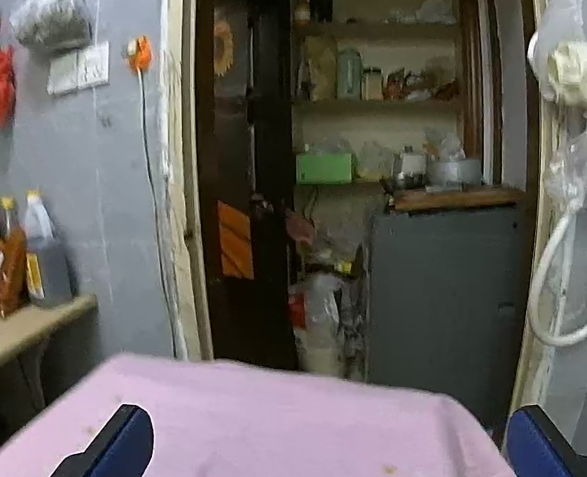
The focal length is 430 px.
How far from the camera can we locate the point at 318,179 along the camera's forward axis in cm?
188.8

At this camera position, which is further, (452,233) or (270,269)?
(270,269)

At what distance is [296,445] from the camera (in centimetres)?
40.5

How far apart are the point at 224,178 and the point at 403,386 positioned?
3.252 feet

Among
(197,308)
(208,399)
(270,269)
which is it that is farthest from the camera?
(270,269)

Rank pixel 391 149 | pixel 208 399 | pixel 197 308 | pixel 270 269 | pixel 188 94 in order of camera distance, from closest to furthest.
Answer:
pixel 208 399, pixel 188 94, pixel 197 308, pixel 270 269, pixel 391 149

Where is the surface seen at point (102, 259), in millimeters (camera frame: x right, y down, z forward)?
(-415, 37, 872)

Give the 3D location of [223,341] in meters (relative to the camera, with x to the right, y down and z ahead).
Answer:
(-0.166, 0.236, 0.975)

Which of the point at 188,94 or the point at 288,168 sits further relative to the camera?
the point at 288,168

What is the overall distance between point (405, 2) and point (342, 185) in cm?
98.0

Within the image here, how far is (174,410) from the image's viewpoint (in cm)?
46.2

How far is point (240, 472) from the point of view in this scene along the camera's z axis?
36.6cm

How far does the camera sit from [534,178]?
2.379 feet

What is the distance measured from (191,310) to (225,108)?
3.159ft

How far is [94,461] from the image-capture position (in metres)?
0.075

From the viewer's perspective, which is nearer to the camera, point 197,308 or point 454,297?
point 197,308

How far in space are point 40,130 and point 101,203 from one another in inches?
9.86

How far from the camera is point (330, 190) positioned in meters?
1.999

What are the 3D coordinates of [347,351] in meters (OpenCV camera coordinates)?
(0.225, 0.471, 1.742)

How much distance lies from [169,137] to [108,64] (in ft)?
0.710

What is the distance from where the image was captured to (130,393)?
48.7cm

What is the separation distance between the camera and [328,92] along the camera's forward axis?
1943mm

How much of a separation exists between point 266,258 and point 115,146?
896 mm
